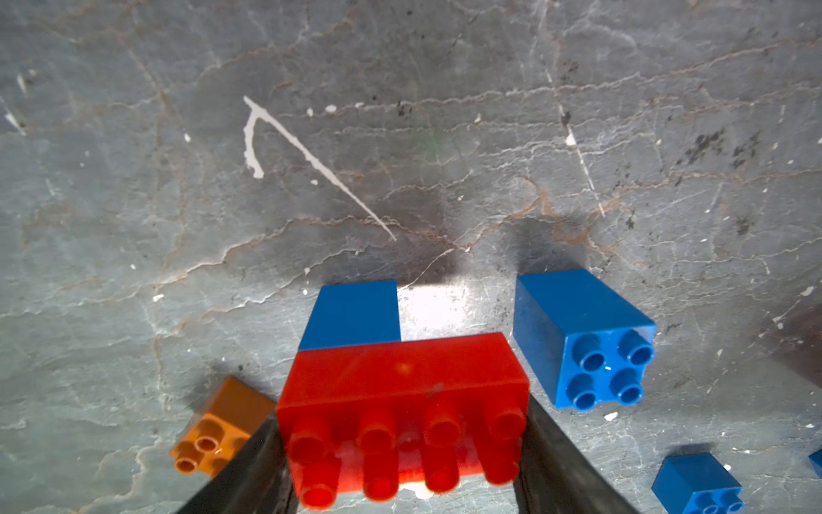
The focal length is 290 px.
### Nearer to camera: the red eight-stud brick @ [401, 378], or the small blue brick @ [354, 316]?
The red eight-stud brick

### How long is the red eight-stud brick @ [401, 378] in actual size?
About 6.1 cm

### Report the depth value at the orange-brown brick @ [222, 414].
About 12.3 cm

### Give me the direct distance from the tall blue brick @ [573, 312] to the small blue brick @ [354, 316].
About 7.7 cm

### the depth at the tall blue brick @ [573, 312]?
About 10.2 cm

